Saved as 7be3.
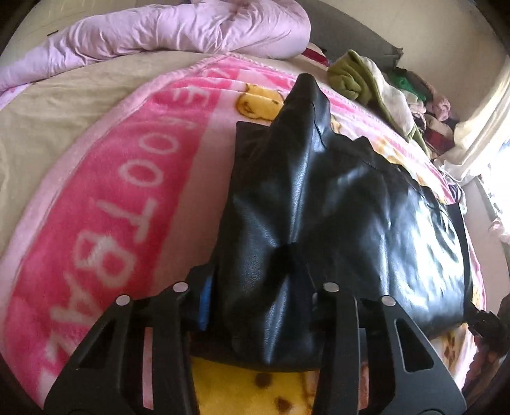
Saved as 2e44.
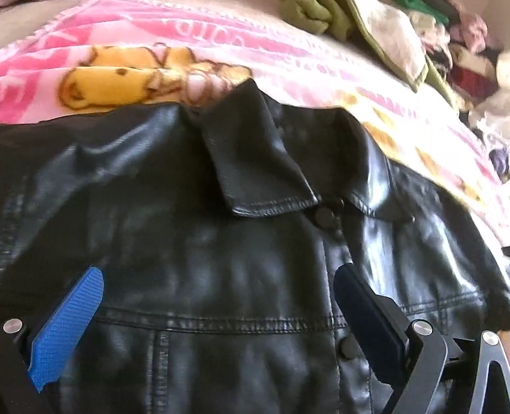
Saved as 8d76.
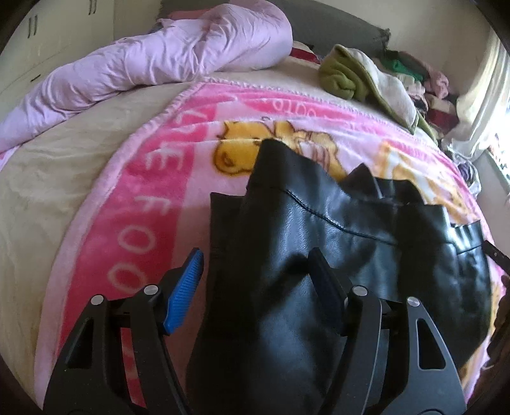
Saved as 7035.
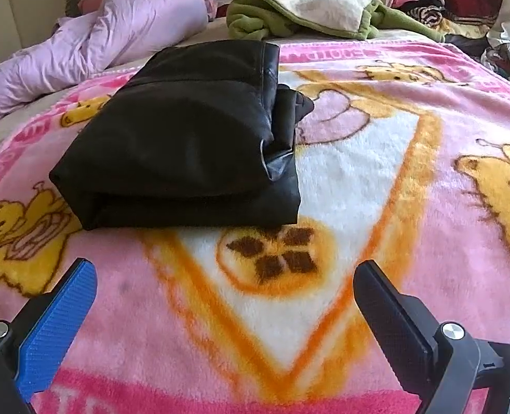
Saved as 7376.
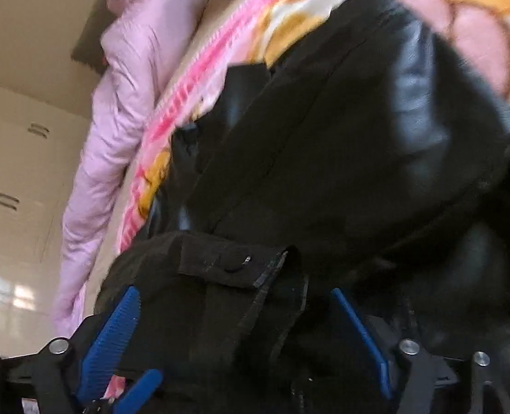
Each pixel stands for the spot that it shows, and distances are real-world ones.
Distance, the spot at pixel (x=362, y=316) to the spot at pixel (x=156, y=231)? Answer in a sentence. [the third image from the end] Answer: They're about 174 millimetres apart.
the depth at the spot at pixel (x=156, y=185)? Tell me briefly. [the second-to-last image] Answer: 232 millimetres, roughly.
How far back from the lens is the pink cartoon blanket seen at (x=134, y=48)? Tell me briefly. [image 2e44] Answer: About 276 millimetres from the camera.
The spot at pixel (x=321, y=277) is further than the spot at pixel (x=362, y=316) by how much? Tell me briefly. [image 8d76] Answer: 35 millimetres more distance.
